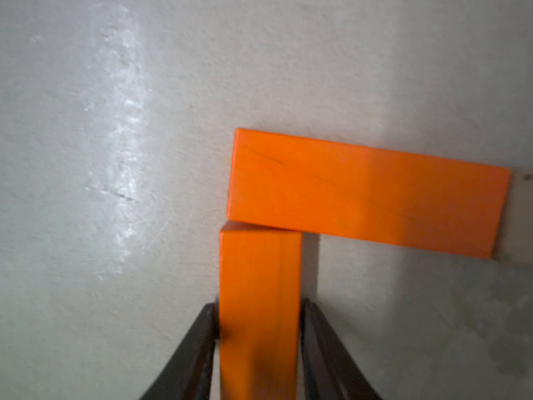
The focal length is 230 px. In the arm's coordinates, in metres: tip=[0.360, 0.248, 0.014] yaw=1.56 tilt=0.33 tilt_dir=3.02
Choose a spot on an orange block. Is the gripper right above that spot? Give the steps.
Orange block: at (313, 185)
Spot straight below the gripper: (260, 323)
Gap right in the image ~ 0.016 m
Gap up in the image ~ 0.053 m
Image right, in the arm's axes = (cos(yaw), sin(yaw)) = (cos(1.56), sin(1.56)) = (0.011, 1.000)
Image up, in the arm's axes = (-sin(yaw), cos(yaw)) = (-1.000, 0.011)
Move = gap right * image right + gap up * image up = 0.016 * (0.011, 1.000) + 0.053 * (-1.000, 0.011) = (-0.053, 0.017) m
Goal = tip + move = (0.360, 0.248) + (-0.053, 0.017) = (0.307, 0.265) m
Length of the move = sqrt((-0.053)**2 + 0.017**2) = 0.056 m
Lined up (within 0.02 m)? 0.056 >= 0.02, so no
